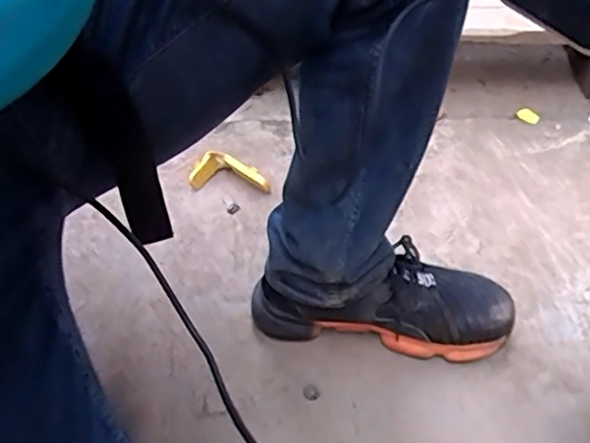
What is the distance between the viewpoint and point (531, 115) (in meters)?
0.924

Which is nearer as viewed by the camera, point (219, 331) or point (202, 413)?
point (202, 413)

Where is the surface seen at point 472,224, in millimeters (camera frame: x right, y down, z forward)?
(226, 4, 778)

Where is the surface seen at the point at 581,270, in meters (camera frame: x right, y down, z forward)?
(0.335, 0.057, 0.714)

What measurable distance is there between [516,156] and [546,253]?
177mm

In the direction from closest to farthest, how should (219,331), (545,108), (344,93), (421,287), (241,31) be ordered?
(241,31) → (344,93) → (421,287) → (219,331) → (545,108)

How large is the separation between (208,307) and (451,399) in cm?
28.3

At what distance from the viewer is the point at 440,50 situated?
17.27 inches

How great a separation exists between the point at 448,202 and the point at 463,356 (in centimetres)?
24.5

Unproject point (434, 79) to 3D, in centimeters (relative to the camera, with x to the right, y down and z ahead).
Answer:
(10.4, -10.5, 45.1)

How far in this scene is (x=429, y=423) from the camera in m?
0.602

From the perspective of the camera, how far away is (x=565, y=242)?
2.448 ft

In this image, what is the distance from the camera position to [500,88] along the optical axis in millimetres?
990

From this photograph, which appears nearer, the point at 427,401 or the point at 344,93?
the point at 344,93

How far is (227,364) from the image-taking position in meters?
0.648

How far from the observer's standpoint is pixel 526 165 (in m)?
0.844

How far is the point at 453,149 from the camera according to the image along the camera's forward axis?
88.0 cm

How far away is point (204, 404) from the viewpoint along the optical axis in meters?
0.619

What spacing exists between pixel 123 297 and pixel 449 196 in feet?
1.446

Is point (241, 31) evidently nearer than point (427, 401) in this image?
Yes

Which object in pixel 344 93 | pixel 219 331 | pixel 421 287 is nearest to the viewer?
pixel 344 93

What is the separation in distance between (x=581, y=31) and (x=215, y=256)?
1.766 ft

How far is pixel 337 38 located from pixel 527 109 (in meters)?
0.597
